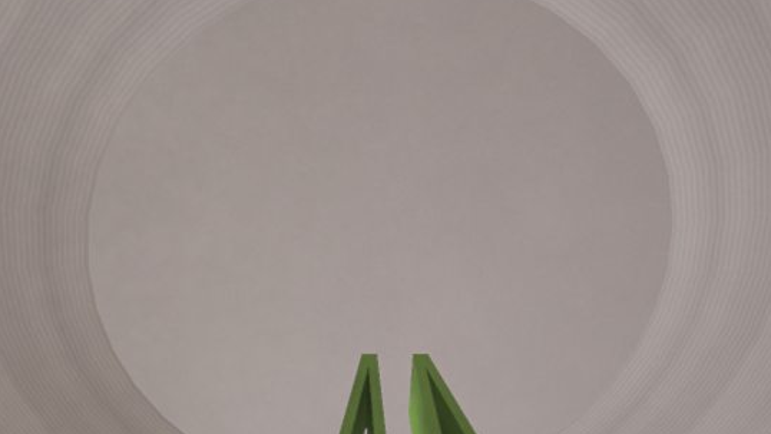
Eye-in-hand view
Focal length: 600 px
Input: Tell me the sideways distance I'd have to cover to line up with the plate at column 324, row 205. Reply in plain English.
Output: Estimate: 0.5 inches left.
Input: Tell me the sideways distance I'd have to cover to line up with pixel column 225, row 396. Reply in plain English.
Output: Estimate: 1.6 inches left.
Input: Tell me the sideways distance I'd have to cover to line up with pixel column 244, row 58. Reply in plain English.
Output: Estimate: 1.1 inches left.
